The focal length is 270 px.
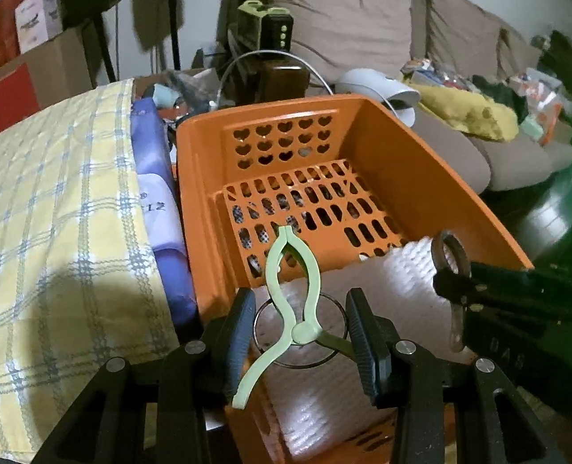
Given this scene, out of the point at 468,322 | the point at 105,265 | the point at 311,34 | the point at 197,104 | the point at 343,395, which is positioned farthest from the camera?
the point at 311,34

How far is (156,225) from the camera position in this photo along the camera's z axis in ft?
0.50

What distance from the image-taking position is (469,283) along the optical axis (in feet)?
0.43

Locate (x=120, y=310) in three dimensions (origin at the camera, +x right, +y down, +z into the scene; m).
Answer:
(-0.074, 0.035, 0.102)

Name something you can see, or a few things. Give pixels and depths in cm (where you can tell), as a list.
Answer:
- purple pack (159, 205): 16.4 cm
- yellow checked cloth (35, 223)
- orange basket (416, 170): 25.4 cm
- pale green plastic clip (290, 290)

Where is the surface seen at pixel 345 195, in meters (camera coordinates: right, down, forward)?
(0.067, -0.042, 0.305)

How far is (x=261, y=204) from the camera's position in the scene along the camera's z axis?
29.4 cm

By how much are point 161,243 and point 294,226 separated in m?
0.16

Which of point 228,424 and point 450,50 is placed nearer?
point 228,424

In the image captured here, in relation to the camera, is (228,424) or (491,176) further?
(491,176)

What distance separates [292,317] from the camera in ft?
0.37

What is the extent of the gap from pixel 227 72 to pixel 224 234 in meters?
0.34

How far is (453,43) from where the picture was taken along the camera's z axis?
771mm

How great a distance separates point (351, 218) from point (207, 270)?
17.7 centimetres

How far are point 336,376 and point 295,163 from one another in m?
0.26

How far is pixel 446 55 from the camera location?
2.601ft

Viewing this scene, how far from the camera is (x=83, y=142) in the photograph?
0.18m

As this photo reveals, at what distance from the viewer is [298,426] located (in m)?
0.14
